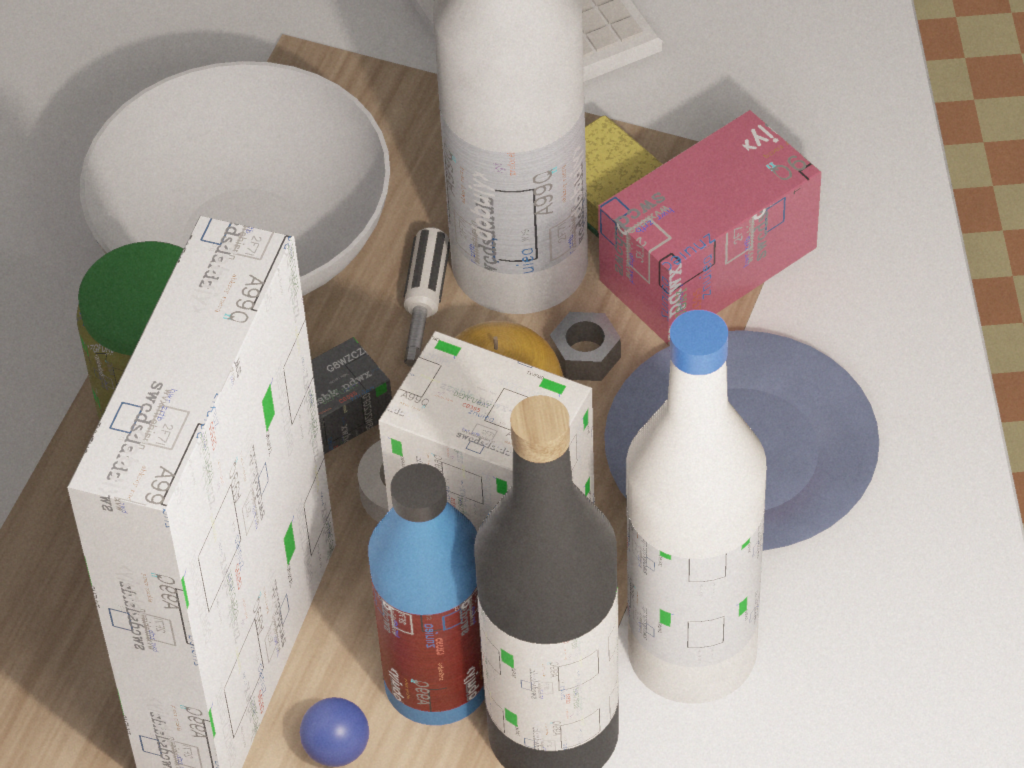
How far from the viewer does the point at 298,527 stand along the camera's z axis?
1855 millimetres

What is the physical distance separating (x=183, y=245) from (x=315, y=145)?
4.32 inches

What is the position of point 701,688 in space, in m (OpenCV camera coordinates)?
(0.109, 0.176, 1.860)

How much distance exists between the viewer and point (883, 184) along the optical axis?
6.919 ft

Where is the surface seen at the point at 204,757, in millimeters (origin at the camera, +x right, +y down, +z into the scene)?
(-172, 209, 1804)

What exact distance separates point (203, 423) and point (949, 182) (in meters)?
0.66

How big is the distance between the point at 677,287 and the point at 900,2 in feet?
1.11

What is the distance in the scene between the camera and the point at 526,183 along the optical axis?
1.95 metres

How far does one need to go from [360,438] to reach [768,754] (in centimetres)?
33.3

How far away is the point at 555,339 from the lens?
2.01 m

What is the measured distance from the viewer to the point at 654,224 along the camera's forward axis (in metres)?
1.99

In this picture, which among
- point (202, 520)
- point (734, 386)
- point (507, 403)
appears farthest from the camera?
point (734, 386)

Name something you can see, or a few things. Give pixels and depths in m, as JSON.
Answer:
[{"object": "nut", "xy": [591, 332], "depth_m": 2.027}, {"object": "bottle", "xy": [548, 606], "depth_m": 1.692}]

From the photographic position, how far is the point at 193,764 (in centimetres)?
181.5

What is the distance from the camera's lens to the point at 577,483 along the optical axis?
1.83 meters

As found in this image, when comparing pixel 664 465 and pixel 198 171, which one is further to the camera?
pixel 198 171

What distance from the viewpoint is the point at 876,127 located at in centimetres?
213.9

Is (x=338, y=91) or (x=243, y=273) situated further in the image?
(x=338, y=91)
